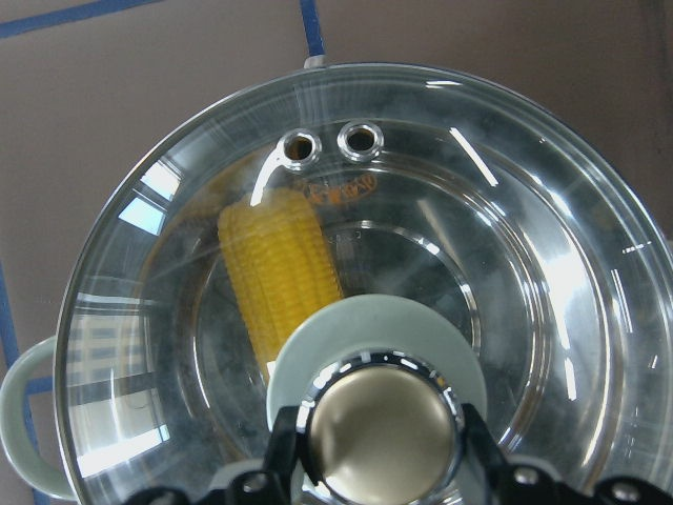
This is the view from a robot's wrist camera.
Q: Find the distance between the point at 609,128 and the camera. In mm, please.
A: 314
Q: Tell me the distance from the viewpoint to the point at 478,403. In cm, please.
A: 15
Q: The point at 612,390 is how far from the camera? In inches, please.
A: 8
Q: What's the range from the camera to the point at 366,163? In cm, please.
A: 22
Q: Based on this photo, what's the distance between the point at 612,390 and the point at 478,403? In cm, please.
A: 8
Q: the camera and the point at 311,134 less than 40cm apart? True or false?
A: true
